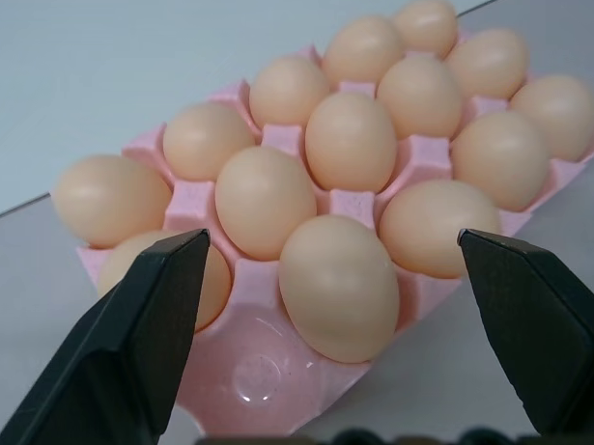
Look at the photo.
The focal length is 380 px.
Between the egg at column 337, row 290 and the empty cup at column 252, row 376, what's the distance?
about 0.052 metres
Depth of point column 389, row 253 from the viewer?
about 0.146 metres
Depth reading at the egg at column 337, row 290?
about 0.115 metres
